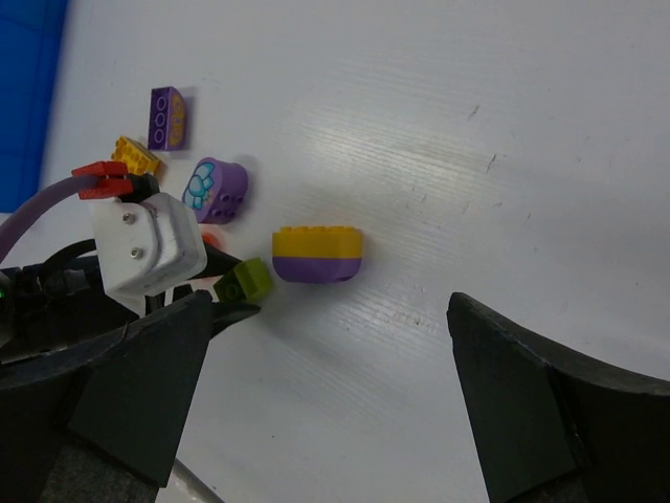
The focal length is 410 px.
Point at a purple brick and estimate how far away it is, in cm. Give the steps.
Location: (169, 105)
Edges: (165, 150), (169, 87)
Size in pixels = sqrt((169 - 165)**2 + (150 - 87)**2) = 63 px
Physical size ~ 6.4 cm
Depth = focal length * physical size / size in pixels = 410 * 6.4 / 63 = 41.7 cm
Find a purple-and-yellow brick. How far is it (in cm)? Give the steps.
Location: (308, 254)
Edges: (273, 255), (362, 255)
Size in pixels = 362 - 273 = 89 px
Physical size ~ 6.9 cm
Depth = focal length * physical size / size in pixels = 410 * 6.9 / 89 = 31.8 cm
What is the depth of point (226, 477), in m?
0.396
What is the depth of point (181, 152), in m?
0.424
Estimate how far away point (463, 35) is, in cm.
27.8
